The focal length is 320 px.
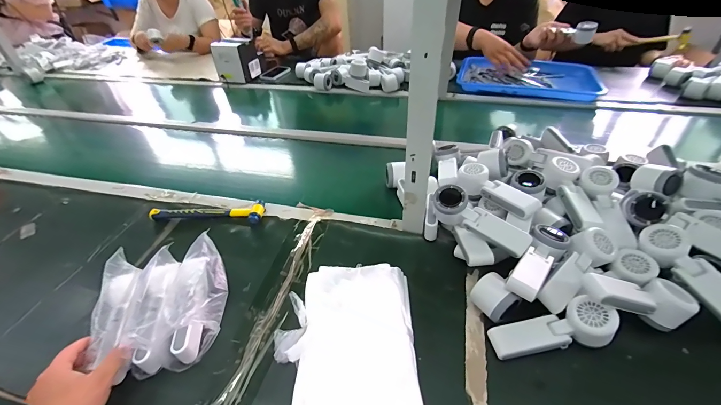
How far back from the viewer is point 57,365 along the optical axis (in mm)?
383

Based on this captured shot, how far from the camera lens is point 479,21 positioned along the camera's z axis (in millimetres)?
1435

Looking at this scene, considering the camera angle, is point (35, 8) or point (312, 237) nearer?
point (312, 237)

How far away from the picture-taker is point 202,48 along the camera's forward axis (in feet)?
5.394

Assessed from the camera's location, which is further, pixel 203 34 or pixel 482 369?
pixel 203 34

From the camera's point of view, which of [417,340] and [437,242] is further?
[437,242]

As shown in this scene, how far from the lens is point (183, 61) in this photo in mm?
1599

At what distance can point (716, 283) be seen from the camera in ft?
1.436

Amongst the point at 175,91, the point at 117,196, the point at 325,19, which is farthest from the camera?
the point at 175,91

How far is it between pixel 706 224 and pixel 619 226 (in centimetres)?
10.8

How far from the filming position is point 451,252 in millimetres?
572

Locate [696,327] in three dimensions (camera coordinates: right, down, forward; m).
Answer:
(0.460, 0.172, 0.440)

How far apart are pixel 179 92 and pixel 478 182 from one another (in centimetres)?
162.8

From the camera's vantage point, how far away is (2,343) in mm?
512

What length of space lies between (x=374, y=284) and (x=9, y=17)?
8.615 feet

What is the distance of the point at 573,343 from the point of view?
1.450ft

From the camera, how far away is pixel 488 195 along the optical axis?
0.595 meters

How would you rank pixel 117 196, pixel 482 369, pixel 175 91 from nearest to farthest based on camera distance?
1. pixel 482 369
2. pixel 117 196
3. pixel 175 91

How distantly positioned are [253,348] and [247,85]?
44.61 inches

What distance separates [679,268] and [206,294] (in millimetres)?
717

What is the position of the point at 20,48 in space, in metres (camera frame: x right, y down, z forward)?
(-1.693, -0.766, 1.597)

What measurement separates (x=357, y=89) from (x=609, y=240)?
929 mm

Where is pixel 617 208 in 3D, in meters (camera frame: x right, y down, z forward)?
(0.451, 0.011, 0.564)
